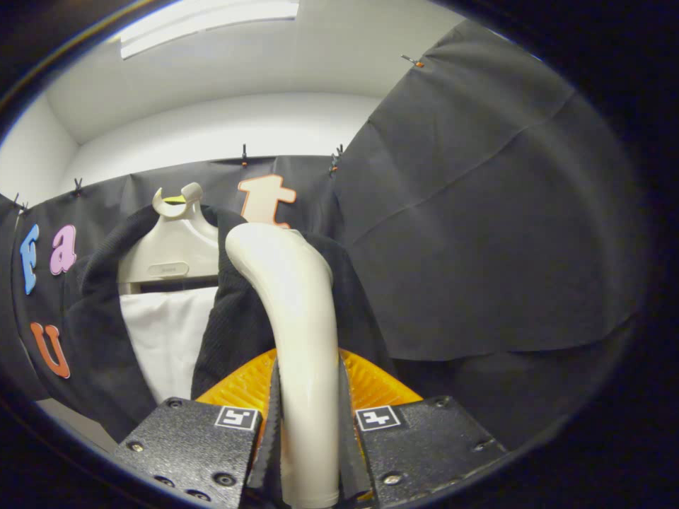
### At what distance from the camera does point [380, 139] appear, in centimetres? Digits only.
58.0

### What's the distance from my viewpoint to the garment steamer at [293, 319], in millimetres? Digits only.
114

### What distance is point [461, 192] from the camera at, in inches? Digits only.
15.0

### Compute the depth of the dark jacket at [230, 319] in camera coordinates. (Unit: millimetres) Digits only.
165

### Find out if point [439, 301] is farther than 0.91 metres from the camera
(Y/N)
N

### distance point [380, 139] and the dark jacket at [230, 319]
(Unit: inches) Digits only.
25.4

